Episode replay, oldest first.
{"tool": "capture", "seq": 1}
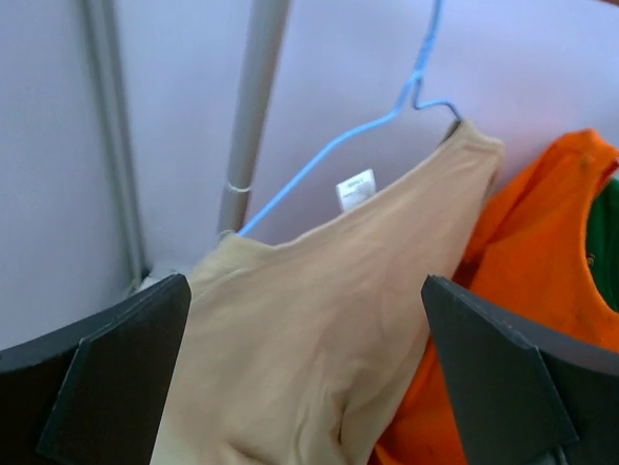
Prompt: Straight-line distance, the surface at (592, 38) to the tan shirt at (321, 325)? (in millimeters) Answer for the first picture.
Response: 378 millimeters

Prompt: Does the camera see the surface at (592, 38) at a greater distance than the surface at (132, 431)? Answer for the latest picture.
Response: yep

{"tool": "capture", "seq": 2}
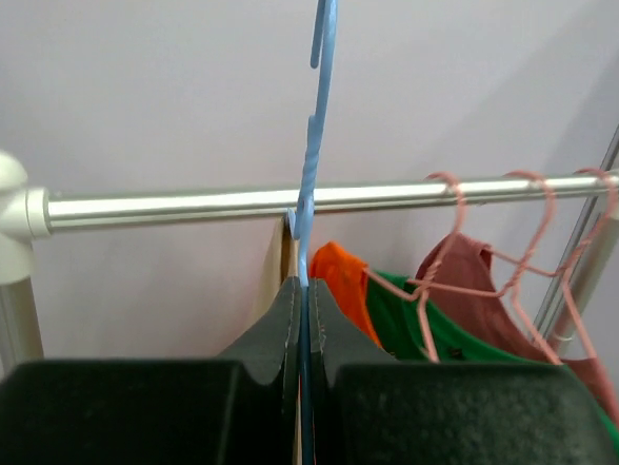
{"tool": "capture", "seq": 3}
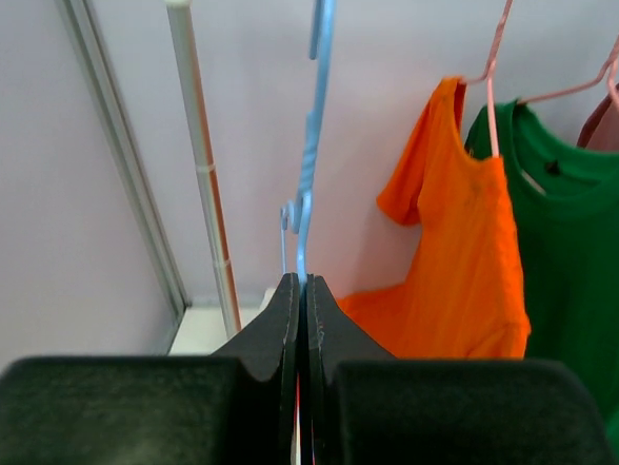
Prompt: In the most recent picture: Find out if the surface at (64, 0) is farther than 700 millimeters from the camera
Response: nope

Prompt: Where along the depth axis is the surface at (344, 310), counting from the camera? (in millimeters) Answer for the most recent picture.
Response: 782 millimeters

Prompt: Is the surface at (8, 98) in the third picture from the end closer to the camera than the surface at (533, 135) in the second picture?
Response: yep

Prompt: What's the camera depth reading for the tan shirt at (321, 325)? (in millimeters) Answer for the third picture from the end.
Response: 355 millimeters

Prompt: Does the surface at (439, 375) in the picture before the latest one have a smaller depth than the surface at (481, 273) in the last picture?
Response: yep

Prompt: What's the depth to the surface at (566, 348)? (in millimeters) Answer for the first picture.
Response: 81 millimeters

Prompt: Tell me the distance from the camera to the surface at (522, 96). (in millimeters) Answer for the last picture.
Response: 565 millimeters

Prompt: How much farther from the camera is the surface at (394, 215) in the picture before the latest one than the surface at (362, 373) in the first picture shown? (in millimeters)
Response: 135 millimeters

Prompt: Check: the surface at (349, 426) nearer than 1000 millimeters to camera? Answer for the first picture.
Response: yep

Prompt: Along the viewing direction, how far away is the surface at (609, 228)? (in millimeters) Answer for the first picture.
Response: 366 millimeters

